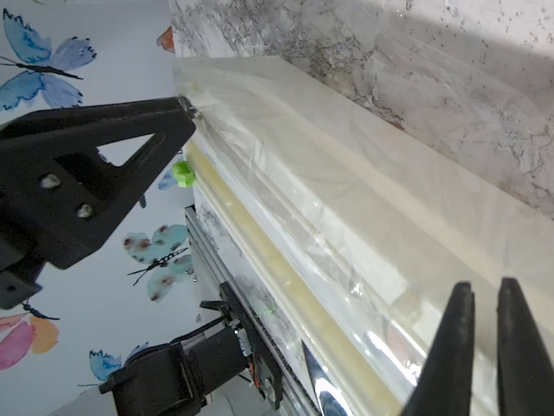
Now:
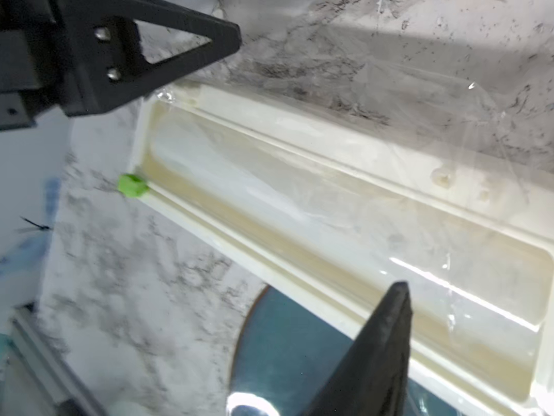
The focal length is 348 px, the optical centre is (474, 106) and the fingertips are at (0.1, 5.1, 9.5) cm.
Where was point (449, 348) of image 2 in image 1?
out of view
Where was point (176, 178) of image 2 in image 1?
[212, 176]
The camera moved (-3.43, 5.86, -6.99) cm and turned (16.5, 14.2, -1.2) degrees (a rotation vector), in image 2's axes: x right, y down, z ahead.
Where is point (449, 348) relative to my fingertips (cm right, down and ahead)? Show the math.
Match in image 1: out of view, so can't triangulate
Estimated depth ≈ 15.0 cm
Right of the camera ≈ -1.1 cm
Down from the camera ≈ 9.8 cm
From the fingertips = (right, down, depth) − fingertips = (-1.1, 9.8, 15.0) − (0.1, 5.1, 9.5) = (-1.2, 4.7, 5.5) cm
Between the fingers? no
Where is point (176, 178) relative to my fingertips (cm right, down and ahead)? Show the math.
Match in image 1: (212, 176)
Lens distortion: small
With the camera's turn undone = (212, 176) rotated by (-16.5, -14.2, 1.2) degrees = (-15, 322)
Parallax in x = -15 − 176 = -191 px
Pixels from centre = -15 − 474 = -489 px
Depth = (focal length × move right − pixels from centre × move ahead) ÷ parallax = (348 × (-3.43) − (-489) × (-6.99)) ÷ (-191) = (-1193.64 − 3418.11) ÷ (-191) = -4611.75 ÷ (-191) = 24.1 cm
Right of the camera ≈ -20.8 cm
Down from the camera ≈ 4.7 cm
From the fingertips = (right, down, depth) − fingertips = (-20.8, 4.7, 24.1) − (0.1, 5.1, 9.5) = (-20.9, -0.4, 14.6) cm
Between the fingers? no
